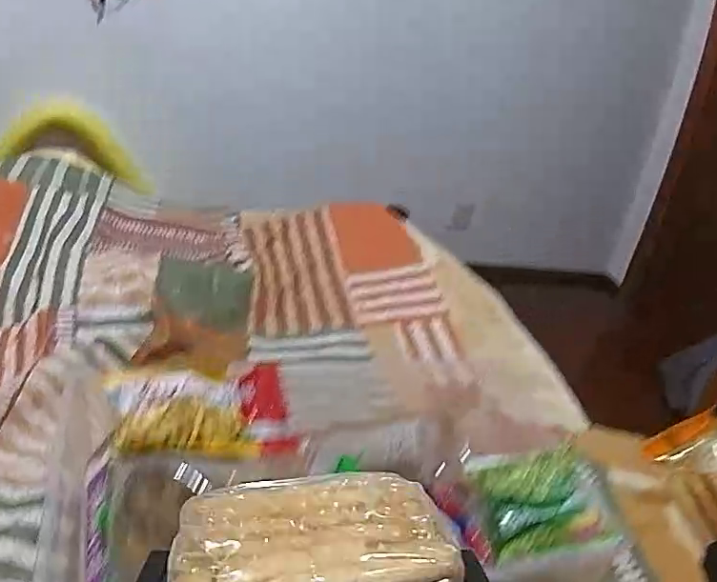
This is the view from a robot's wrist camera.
- Depth of the spot @ (534, 499) from the viewer?
- It's roughly 0.25 m from the lens.
- I'm wondering how far the yellow noodle pack @ (183, 423) is from the spot @ (534, 499).
- About 0.16 m.
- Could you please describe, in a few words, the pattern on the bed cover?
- Patchwork with stripes and solid blocks
- Which lies at the greater depth: the spot at pixel (647, 0) or the spot at pixel (552, 250)?
- That would be the spot at pixel (552, 250).
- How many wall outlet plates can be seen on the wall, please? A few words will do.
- Just one
- Need the closer of the yellow noodle pack @ (183, 423) and the spot at pixel (90, 41) to the camera.
- I'd say the yellow noodle pack @ (183, 423).
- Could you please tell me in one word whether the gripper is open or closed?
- Open
